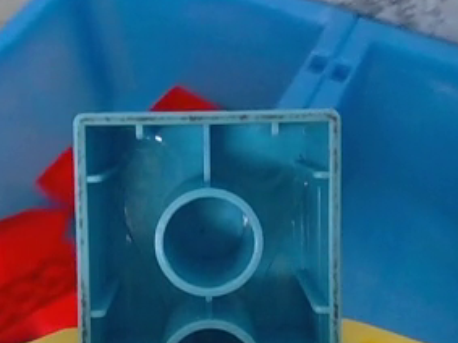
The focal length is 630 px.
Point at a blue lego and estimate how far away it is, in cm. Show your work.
Pixel: (209, 219)
Opposite edges: (81, 306), (339, 306)
Apparent span = 339 - 81 = 258 px
True span ≈ 3.1 cm
Distance = focal length × true span / apparent span = 630 × 3.1 / 258 = 7.6 cm
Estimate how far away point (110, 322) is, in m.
0.084
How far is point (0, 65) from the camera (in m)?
0.303
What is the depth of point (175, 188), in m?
0.085
